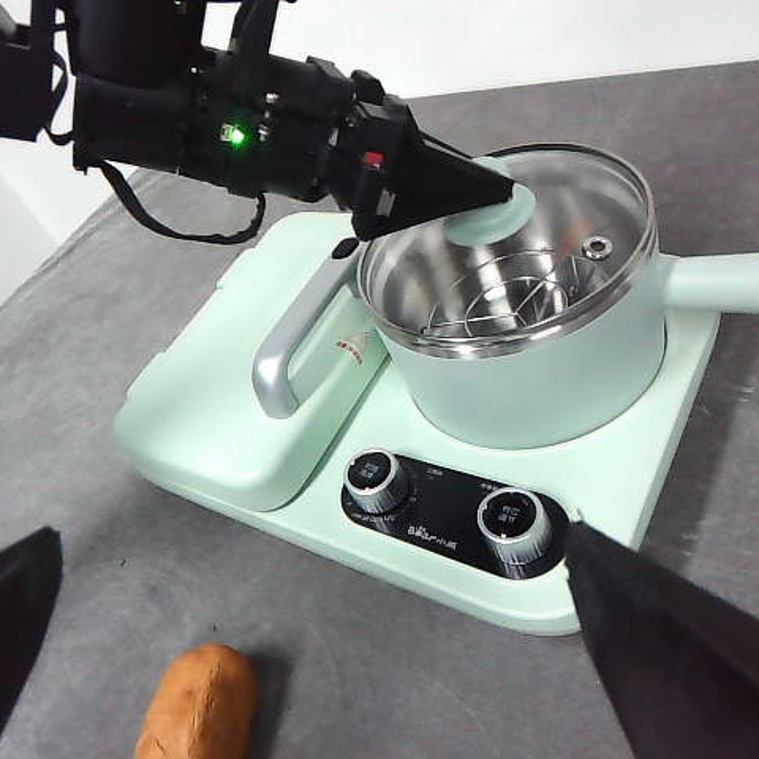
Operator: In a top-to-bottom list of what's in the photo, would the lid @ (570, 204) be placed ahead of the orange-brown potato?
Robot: yes
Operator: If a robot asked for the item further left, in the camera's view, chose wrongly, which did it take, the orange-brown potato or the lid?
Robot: the lid
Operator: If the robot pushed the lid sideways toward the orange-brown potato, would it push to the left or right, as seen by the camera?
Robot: left
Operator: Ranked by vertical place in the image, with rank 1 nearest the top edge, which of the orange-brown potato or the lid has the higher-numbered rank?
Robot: the orange-brown potato
